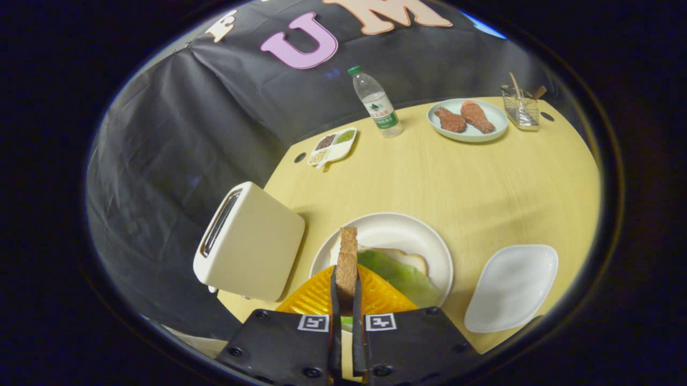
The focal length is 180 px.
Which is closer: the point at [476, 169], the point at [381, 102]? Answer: the point at [476, 169]
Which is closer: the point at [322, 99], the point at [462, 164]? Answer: the point at [462, 164]
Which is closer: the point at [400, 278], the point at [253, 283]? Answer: the point at [400, 278]
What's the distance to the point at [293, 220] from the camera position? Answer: 33.9cm
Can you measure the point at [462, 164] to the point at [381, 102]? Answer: 24.2cm
